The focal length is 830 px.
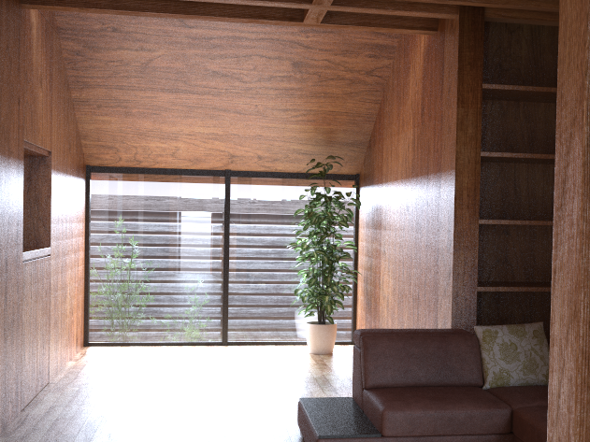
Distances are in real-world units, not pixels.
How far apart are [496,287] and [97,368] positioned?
3.15m

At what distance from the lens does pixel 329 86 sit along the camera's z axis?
21.2ft

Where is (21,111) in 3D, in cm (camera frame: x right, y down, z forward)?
(-152, -61, 479)

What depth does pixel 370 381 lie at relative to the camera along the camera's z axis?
13.4 feet

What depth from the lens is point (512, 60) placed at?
5.02 metres

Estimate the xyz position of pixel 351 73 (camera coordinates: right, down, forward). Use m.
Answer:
(0.43, -1.13, 6.34)

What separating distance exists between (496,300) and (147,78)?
3.10 meters

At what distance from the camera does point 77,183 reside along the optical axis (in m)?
6.81

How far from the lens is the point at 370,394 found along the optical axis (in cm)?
397

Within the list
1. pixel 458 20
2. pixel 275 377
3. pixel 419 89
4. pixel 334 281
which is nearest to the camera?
pixel 458 20

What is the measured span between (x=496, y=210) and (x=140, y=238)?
11.5ft

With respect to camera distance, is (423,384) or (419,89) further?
(419,89)

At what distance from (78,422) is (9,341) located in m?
0.57

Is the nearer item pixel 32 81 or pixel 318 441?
pixel 318 441

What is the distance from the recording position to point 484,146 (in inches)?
197

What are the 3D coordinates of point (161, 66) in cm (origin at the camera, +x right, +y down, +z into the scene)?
(-98, -113, 624)

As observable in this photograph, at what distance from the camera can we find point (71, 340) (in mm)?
6630

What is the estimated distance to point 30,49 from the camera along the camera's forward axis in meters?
5.01

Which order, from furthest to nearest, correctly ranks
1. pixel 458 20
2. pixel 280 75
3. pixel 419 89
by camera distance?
pixel 280 75 → pixel 419 89 → pixel 458 20

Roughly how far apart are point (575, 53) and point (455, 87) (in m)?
3.46

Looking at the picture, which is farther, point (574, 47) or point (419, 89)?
point (419, 89)

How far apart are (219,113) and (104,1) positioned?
2.02 meters

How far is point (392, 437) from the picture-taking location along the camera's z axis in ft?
12.0
